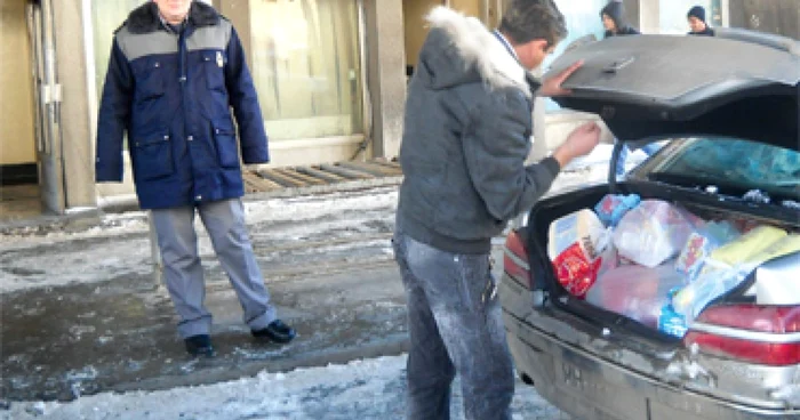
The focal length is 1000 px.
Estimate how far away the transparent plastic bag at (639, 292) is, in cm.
376.8
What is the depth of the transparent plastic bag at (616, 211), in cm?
421.5
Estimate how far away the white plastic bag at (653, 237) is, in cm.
391.6
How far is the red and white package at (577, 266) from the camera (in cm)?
391.8
